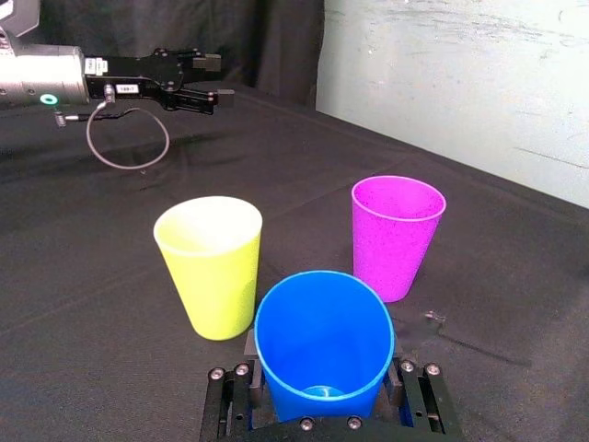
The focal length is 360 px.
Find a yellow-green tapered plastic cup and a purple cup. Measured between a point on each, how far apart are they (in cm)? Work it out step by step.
Yellow-green tapered plastic cup: at (207, 237), depth ≈ 24.8 cm
Purple cup: at (396, 235), depth ≈ 23.3 cm
Difference across the image ≈ 12.5 cm
Depth difference = 24.8 - 23.3 = 1.5 cm
Distance = √(difference across the image² + depth difference²) = √(12.5² + 1.5²) = 12.6 cm
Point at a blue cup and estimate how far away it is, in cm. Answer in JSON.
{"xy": [324, 333], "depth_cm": 18.3}
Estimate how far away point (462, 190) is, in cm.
43.4
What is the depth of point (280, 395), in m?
0.146
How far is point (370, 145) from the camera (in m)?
0.547
